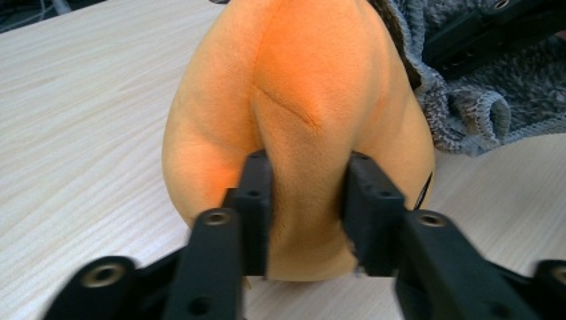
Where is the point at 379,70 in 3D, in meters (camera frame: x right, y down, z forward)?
(0.035, -0.032, 0.103)

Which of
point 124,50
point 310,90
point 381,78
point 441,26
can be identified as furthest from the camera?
point 124,50

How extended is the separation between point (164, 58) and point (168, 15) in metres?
0.08

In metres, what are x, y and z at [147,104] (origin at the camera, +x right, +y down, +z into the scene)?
(-0.113, -0.046, 0.240)

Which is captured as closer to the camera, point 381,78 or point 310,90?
point 310,90

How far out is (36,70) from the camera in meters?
0.27

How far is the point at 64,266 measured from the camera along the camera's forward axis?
6.42 inches

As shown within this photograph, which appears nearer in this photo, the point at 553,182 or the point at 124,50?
the point at 553,182

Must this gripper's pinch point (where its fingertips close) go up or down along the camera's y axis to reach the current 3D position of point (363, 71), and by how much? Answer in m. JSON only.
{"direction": "up", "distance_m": 0.034}

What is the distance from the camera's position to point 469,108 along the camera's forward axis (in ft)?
0.40

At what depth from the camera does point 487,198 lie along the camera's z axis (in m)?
0.19

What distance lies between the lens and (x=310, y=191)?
0.09 m

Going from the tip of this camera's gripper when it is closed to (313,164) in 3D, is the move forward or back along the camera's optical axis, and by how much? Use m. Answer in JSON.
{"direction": "back", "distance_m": 0.026}

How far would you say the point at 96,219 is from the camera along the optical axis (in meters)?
0.18

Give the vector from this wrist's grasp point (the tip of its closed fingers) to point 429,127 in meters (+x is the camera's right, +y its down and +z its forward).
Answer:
(0.058, -0.023, 0.020)

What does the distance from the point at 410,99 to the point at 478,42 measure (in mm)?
36

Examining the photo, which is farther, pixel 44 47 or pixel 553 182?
pixel 44 47

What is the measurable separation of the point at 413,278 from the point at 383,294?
101 mm

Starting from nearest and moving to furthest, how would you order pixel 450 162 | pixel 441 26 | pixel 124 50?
1. pixel 441 26
2. pixel 450 162
3. pixel 124 50

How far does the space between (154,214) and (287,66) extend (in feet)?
0.46

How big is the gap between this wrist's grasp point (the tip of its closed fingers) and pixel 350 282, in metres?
0.08

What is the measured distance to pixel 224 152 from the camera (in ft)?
0.33

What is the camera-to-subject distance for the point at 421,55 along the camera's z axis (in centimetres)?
13.3

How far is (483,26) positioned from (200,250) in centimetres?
13.5

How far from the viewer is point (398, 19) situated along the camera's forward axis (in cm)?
12.3

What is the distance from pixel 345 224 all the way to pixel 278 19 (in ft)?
0.22

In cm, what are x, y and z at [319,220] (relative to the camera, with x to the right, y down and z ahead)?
(1.2, 2.0, 9.5)
